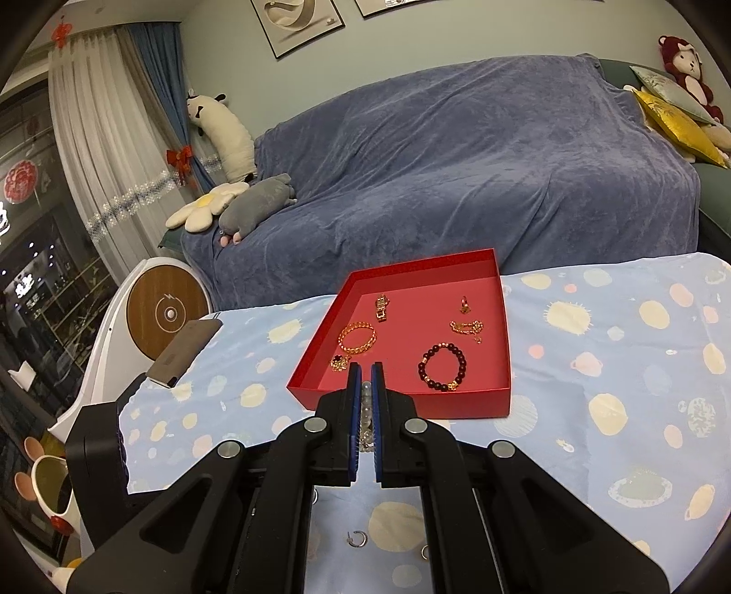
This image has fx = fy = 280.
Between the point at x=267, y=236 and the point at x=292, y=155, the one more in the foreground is the point at x=267, y=236.
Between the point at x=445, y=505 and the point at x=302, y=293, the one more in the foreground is the point at x=445, y=505.
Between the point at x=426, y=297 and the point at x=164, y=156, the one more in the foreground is the point at x=426, y=297.
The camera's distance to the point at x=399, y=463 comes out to 6.9 centimetres.
